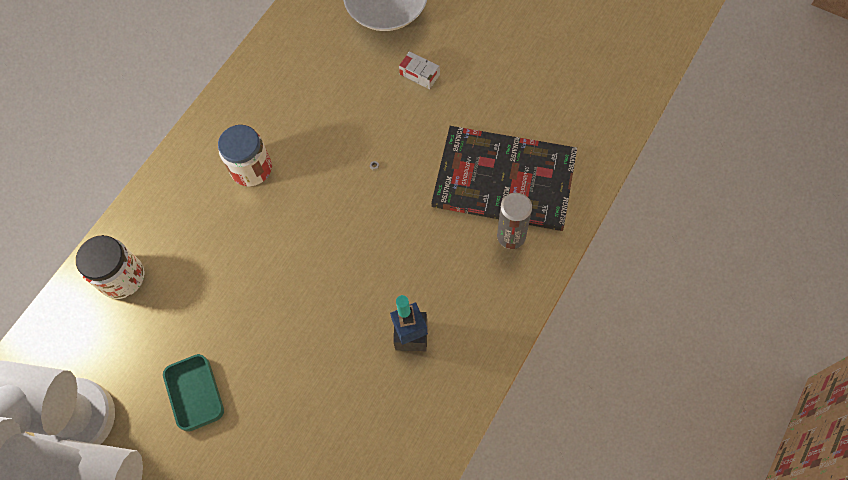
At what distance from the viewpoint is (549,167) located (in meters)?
1.509

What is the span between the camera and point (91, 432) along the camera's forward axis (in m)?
1.329

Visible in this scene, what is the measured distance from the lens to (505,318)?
141.6 centimetres

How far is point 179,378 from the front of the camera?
1.392 meters

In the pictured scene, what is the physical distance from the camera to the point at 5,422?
107.0 centimetres

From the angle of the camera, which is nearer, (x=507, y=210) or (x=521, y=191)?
(x=507, y=210)

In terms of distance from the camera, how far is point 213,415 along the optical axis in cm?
136.5

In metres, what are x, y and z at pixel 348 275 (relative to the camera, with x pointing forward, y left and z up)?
(1.457, 0.137, -0.065)

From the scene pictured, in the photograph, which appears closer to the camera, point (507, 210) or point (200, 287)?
point (507, 210)

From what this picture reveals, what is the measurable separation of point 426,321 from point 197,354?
15.83 inches

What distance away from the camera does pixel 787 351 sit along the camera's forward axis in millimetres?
2218

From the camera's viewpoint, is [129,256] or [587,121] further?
[587,121]

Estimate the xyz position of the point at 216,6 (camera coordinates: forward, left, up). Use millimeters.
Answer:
(2748, 712, 801)

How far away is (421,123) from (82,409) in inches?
31.32

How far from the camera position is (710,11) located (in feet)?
5.424

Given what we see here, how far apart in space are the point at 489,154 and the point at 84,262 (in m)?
0.750

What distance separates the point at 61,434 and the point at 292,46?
860 mm
